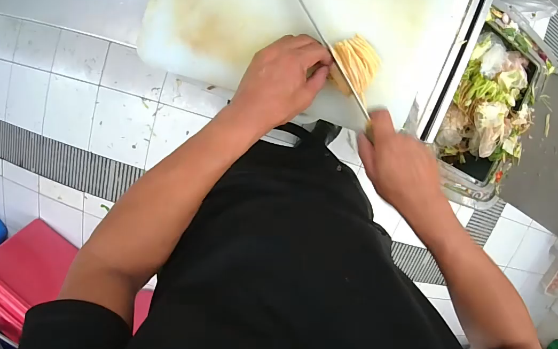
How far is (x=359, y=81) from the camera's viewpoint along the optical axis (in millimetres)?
411

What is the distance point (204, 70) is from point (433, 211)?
1.106 feet

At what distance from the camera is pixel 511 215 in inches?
59.89

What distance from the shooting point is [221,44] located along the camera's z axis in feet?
1.313

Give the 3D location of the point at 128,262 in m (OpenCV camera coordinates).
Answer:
(-0.148, 0.083, 0.286)

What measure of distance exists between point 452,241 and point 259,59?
296mm

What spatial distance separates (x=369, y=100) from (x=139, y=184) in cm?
30.6

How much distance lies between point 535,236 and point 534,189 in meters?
1.451

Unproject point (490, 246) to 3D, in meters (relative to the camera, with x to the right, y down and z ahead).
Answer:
(1.198, 0.418, 1.557)

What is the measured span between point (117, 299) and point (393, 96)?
412mm

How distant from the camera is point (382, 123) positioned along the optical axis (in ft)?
1.214

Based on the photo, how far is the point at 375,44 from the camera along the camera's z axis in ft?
1.313

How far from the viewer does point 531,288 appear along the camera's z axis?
1832 mm

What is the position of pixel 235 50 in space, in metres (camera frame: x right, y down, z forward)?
(-0.060, -0.160, 0.403)

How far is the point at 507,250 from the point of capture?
1.578 m

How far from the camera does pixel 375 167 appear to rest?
378 millimetres

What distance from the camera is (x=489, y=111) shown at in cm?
63.3
